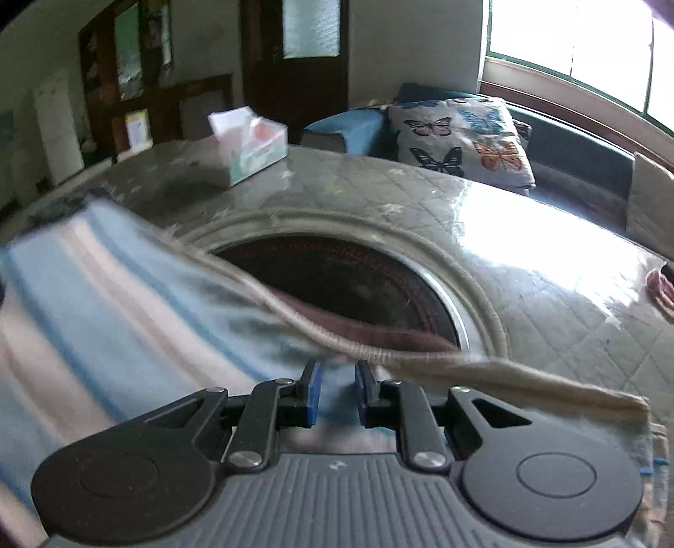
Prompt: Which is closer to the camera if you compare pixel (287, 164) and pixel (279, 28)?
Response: Pixel (287, 164)

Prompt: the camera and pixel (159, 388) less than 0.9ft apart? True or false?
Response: True

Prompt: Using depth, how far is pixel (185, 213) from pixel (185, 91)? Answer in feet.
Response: About 7.1ft

